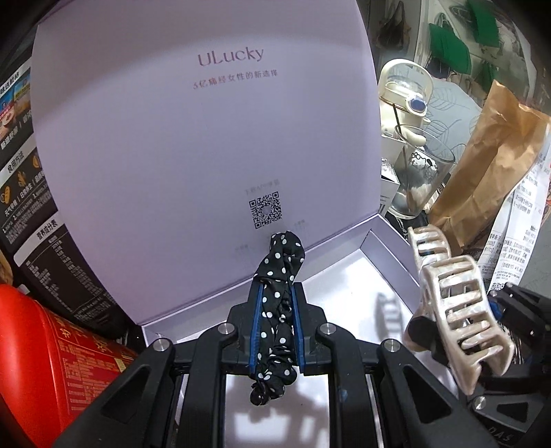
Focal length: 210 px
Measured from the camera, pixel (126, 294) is 10.3 centimetres away.
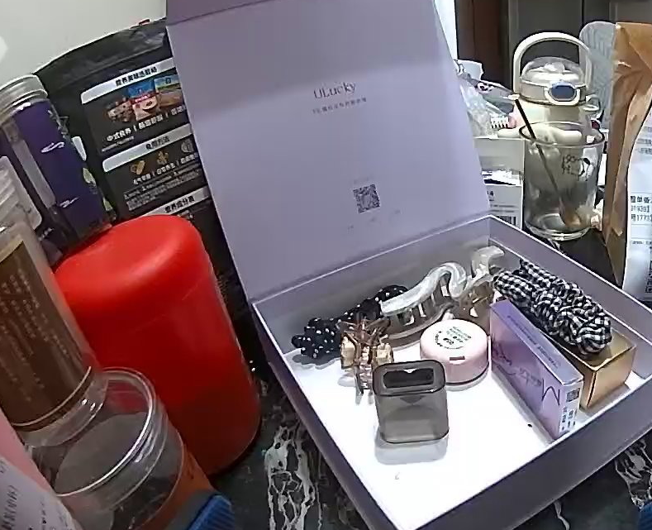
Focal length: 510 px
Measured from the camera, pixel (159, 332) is 26.2 centimetres away.
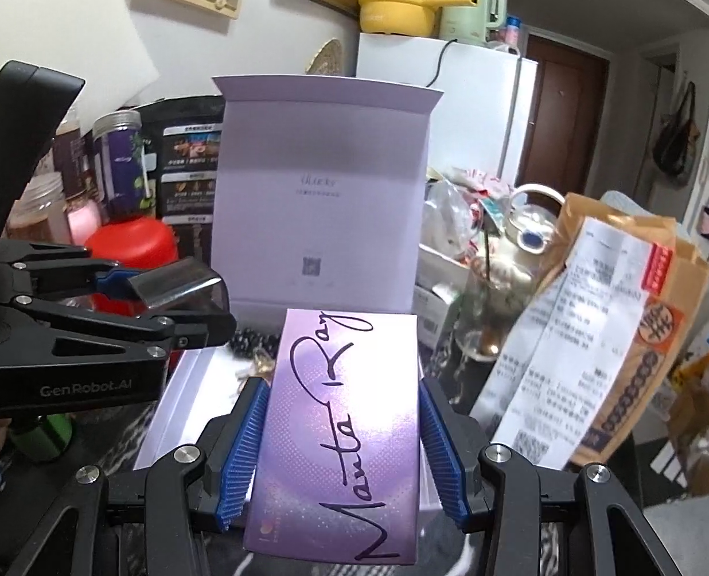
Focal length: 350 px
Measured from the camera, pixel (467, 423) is 9.0 centimetres away.
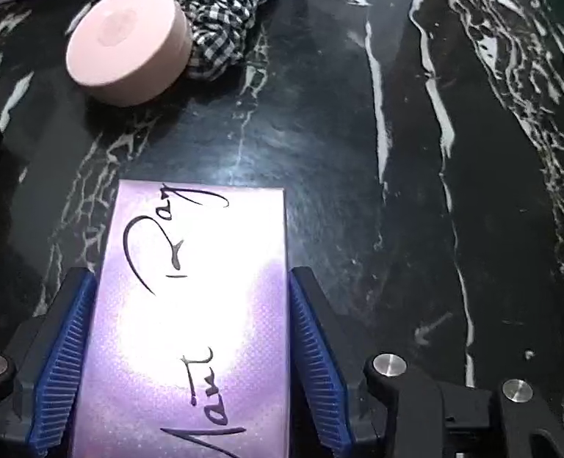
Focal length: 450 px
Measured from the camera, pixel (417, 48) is 21.0 centimetres away.
